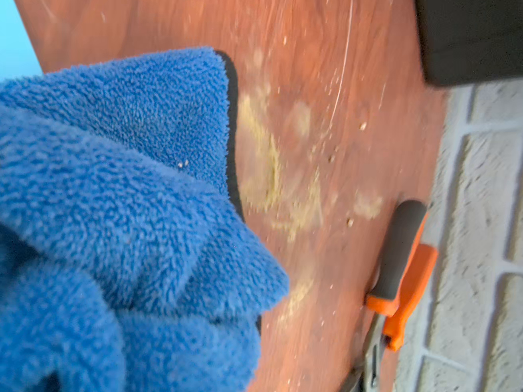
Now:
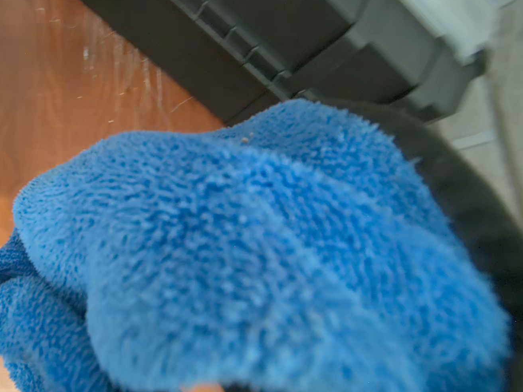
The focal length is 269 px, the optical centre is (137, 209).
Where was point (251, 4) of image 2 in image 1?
out of view
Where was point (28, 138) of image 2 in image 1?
out of view
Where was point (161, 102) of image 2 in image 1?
out of view
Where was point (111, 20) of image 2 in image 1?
out of view
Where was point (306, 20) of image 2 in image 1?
out of view
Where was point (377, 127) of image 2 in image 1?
moved
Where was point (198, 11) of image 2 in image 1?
out of view
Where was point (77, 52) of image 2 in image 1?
out of view
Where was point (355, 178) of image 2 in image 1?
moved
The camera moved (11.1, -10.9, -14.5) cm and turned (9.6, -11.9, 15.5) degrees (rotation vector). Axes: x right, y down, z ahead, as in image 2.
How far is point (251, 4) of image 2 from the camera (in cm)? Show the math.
Same point in image 1: out of view, so can't triangulate
Depth ~ 21.8 cm
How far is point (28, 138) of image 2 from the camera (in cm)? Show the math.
Same point in image 1: out of view, so can't triangulate
Depth ~ 28.6 cm
